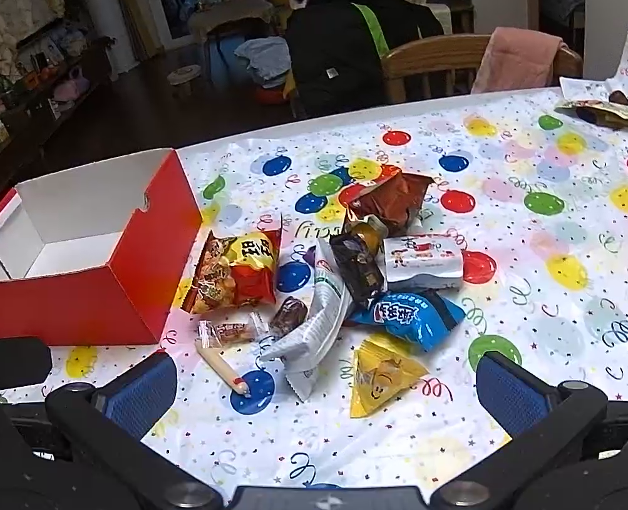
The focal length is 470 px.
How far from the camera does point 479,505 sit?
0.05 m

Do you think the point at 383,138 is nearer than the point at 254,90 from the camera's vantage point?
Yes

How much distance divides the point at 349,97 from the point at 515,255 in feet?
5.61

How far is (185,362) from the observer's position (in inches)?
16.12

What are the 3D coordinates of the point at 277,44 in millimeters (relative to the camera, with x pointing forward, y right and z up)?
(2559, -223, 1237)

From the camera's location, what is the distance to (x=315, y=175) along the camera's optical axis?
607 mm

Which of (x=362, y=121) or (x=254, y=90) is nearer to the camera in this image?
(x=362, y=121)

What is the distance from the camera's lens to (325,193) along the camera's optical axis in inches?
22.49

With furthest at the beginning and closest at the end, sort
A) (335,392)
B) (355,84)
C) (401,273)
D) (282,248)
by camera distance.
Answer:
(355,84) > (282,248) > (401,273) > (335,392)

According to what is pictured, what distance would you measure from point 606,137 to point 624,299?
30.5cm

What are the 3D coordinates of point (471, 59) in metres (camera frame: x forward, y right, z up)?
(0.914, 0.339, 0.424)

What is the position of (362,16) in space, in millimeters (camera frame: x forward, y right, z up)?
(1784, 201, 1001)

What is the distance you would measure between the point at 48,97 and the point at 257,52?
177.5cm

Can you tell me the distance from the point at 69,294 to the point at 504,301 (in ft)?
1.28

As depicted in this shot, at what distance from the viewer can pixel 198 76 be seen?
3.13m

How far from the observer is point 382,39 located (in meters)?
1.82

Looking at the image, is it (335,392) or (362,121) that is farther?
(362,121)

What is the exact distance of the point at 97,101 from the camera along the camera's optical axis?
3.71 metres

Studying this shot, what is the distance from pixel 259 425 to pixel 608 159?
0.50 meters

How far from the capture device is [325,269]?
1.262 ft

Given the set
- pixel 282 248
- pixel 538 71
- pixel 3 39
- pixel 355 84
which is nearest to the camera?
pixel 282 248

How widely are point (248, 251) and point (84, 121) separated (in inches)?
142.91

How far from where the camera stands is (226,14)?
130.46 inches
